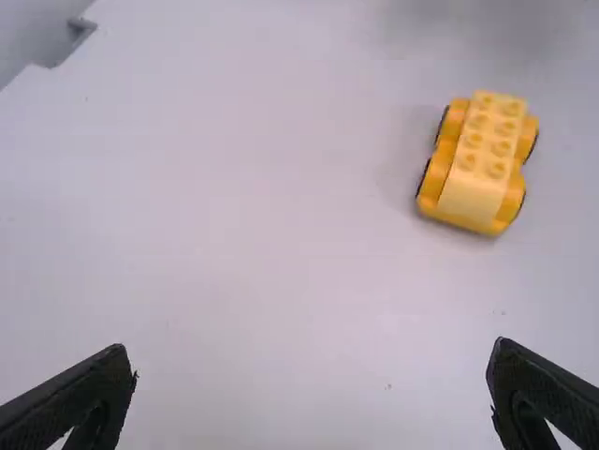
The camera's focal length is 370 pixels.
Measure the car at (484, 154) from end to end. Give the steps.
True span ≈ 9.0 cm
Endpoints: (459, 228), (504, 95)
Span in pixels = sqrt((504 - 459)^2 + (228 - 95)^2) = 140 px
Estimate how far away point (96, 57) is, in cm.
33.6
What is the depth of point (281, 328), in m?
0.21
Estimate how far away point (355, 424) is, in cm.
19.0
